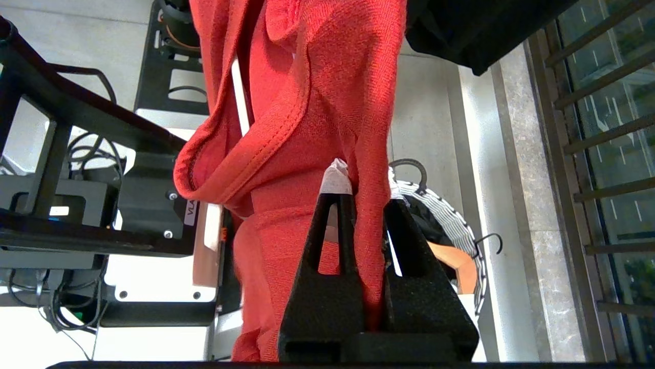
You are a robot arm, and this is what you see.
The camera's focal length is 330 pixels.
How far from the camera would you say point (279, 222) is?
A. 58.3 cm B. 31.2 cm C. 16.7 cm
C
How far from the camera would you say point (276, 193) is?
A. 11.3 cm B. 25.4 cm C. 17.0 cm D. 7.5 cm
C
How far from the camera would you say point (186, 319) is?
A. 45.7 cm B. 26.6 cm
A
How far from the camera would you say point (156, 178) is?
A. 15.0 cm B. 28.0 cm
B
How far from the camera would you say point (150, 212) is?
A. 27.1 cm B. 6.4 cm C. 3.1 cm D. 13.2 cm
A
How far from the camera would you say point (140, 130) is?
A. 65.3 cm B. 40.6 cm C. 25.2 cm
C
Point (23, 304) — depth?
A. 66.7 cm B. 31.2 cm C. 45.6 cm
C
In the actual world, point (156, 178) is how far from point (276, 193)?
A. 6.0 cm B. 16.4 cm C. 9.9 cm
B
